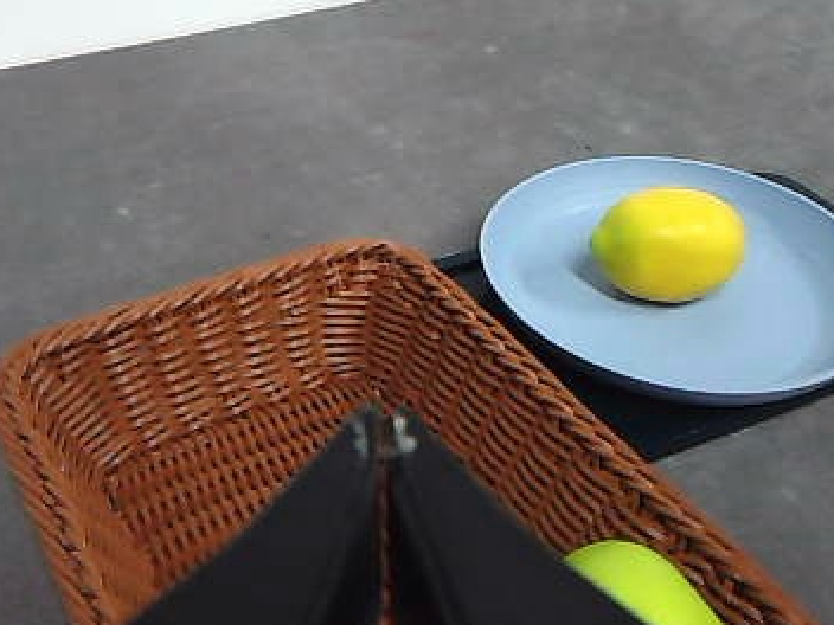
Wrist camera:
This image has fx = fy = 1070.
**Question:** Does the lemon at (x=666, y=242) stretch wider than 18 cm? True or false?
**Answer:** false

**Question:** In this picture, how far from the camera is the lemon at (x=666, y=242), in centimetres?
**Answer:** approximately 52 cm

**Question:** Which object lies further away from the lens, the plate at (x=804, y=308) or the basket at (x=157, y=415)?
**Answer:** the plate

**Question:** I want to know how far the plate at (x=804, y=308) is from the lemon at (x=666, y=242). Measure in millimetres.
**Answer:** approximately 90 mm

